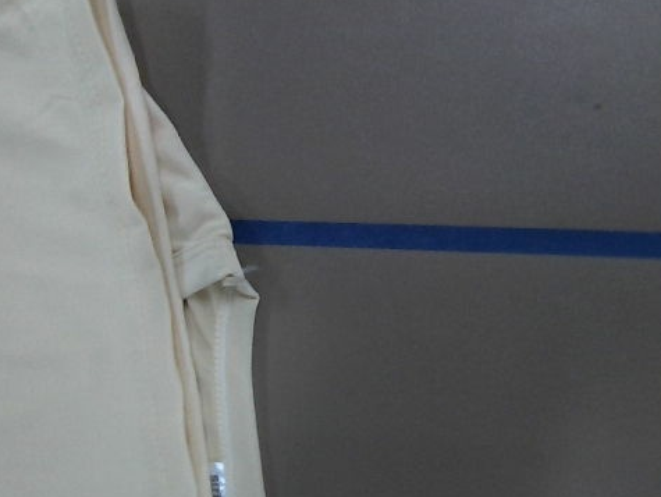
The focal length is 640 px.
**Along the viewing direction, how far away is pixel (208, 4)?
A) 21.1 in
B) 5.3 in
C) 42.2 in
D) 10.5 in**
D

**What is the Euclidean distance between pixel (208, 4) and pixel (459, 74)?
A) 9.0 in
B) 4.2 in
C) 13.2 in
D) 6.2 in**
B

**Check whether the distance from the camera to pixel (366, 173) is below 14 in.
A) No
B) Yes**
B

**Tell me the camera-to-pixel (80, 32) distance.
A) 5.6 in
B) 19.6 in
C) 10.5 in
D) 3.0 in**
C

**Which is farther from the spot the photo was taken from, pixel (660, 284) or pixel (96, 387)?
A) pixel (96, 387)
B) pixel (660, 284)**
A

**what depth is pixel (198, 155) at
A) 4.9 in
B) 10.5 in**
B

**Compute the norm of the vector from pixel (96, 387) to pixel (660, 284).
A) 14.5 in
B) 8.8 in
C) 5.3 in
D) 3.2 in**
B

